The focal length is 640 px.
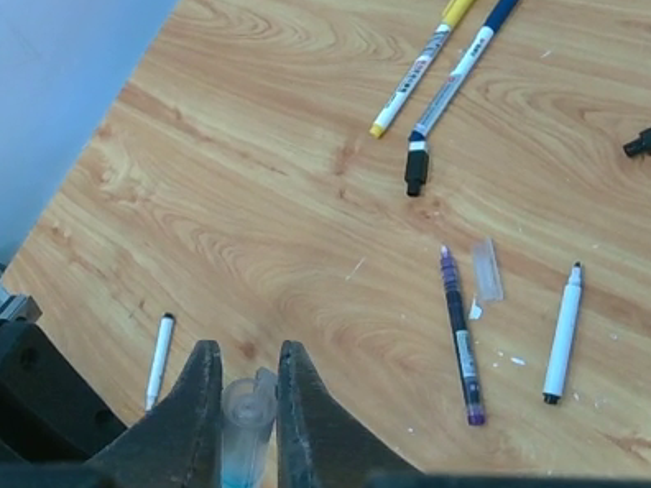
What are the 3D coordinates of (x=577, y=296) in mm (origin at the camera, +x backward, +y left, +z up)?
(-390, -147, -31)

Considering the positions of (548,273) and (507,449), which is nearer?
(507,449)

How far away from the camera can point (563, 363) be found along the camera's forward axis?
378 millimetres

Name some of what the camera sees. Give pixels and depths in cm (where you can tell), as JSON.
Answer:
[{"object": "blue-ended pen", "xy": [469, 56], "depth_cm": 48.8}, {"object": "purple pen", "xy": [461, 332], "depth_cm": 41.2}, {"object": "yellow-ended pen", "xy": [428, 56], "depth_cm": 50.7}, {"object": "loose clear cap", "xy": [487, 273]}]

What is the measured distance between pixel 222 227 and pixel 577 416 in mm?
314

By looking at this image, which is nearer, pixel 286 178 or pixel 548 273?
pixel 548 273

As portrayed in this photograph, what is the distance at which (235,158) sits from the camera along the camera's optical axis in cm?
57.6

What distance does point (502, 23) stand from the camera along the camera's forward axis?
19.54 inches

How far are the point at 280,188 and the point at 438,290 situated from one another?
0.555 feet

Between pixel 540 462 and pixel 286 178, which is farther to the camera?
pixel 286 178

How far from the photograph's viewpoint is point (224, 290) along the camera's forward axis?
524 mm

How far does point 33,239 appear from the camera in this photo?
0.680 m

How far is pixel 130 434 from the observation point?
86 millimetres

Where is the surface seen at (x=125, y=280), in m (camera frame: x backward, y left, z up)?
(-0.585, 0.188, -0.034)

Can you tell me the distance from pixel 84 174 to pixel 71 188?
0.071 feet

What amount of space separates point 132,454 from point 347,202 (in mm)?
428

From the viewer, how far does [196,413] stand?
0.096 m

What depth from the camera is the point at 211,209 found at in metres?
0.567
